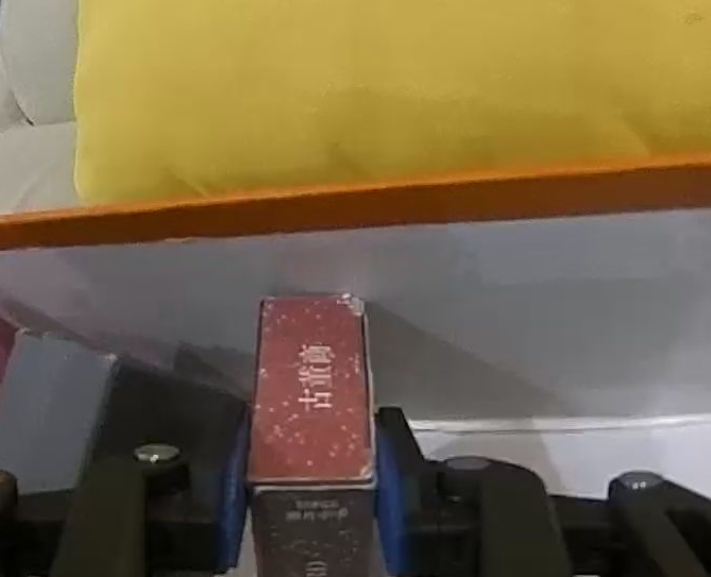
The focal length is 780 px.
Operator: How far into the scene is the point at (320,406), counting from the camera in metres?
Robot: 0.133 m.
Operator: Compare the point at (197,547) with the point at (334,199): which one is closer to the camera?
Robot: The point at (197,547).
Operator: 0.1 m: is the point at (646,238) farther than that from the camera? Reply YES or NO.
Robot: YES.
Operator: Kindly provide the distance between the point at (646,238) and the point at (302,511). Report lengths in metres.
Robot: 0.086 m.
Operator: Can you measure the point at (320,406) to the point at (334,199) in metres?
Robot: 0.044 m.
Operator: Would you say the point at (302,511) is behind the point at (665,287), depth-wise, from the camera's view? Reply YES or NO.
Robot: NO.
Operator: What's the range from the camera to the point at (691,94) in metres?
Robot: 0.225 m.
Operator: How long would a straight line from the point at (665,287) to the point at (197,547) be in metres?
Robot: 0.119 m.
